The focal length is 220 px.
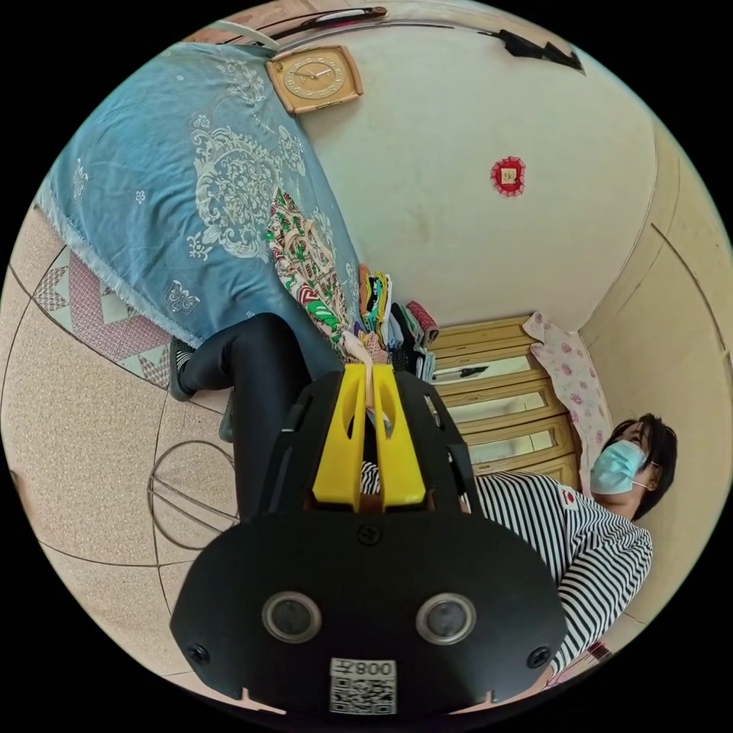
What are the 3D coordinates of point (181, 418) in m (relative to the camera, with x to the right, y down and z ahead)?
(-0.727, 0.175, 0.638)

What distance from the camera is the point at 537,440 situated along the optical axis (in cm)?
152.9

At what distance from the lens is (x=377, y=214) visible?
45.40 inches

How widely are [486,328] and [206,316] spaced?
2.32 m

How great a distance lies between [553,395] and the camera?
158.8 centimetres

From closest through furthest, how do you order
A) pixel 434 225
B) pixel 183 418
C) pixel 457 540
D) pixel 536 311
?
1. pixel 457 540
2. pixel 183 418
3. pixel 434 225
4. pixel 536 311

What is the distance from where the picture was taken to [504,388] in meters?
1.78

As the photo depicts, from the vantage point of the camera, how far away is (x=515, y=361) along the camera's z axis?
6.024 ft

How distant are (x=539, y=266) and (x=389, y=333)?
1.51m

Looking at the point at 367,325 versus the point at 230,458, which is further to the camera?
the point at 367,325

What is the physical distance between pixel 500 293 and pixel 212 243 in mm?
2194

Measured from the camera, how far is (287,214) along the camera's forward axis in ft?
1.61

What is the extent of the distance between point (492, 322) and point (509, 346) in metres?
0.33

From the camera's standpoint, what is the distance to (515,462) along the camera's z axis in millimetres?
1526

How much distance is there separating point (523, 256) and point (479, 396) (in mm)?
1305

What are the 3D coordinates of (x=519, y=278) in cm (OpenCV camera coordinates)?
(138.1, -86.0, 155.5)

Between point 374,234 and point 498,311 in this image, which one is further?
point 498,311

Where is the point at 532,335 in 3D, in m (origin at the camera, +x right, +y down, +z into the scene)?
(1.697, -0.386, 1.810)

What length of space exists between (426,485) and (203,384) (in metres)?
0.63

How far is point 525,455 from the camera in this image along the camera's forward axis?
4.965 feet

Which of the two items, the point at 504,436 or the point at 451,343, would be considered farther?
the point at 451,343

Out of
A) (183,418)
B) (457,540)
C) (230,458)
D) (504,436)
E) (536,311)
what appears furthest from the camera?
(536,311)

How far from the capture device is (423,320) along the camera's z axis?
1.70 m
